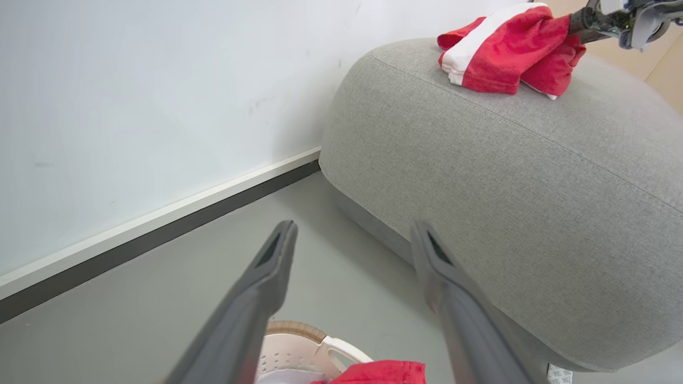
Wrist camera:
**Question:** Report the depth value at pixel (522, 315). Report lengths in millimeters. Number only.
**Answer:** 358

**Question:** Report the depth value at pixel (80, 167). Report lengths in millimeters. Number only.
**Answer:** 319

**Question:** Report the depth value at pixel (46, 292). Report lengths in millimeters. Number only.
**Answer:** 347

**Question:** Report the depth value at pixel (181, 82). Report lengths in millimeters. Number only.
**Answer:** 359

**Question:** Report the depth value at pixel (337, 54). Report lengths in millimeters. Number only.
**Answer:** 550

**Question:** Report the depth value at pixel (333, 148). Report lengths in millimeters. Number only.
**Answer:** 478

